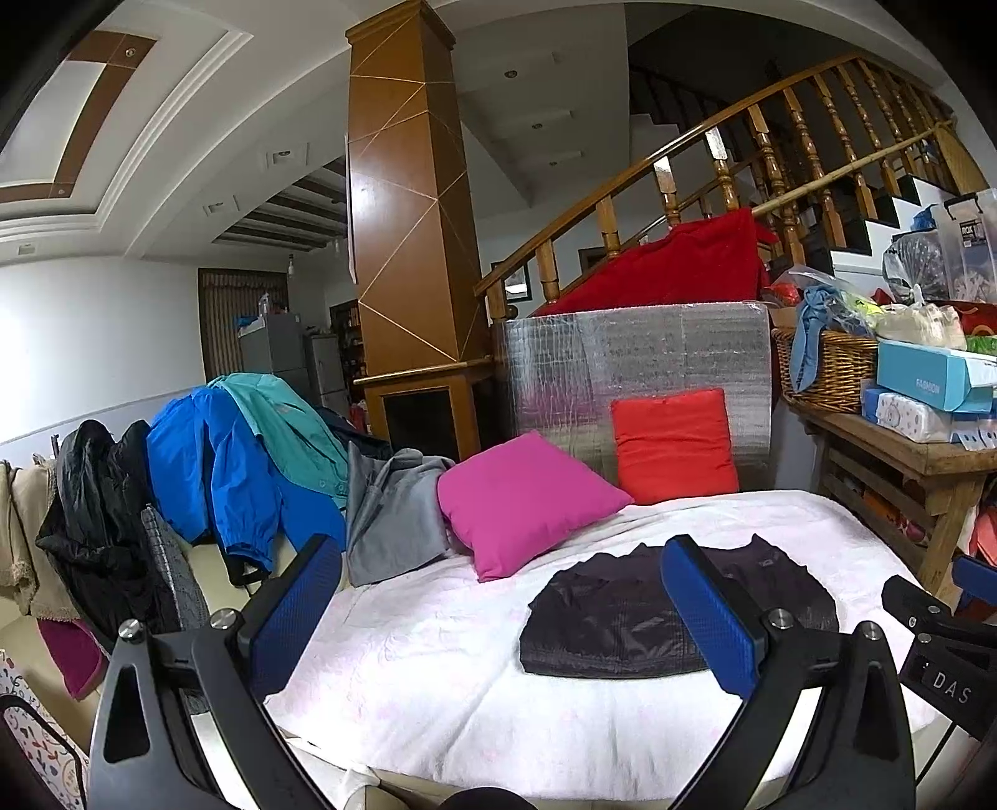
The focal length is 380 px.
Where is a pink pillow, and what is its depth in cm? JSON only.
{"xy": [510, 501], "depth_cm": 85.5}
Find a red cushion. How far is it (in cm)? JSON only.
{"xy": [673, 442], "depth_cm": 113.5}
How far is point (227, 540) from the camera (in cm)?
52.4
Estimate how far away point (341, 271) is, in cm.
438.2
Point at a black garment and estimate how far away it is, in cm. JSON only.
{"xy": [604, 617], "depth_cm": 52.0}
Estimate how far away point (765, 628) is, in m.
0.065
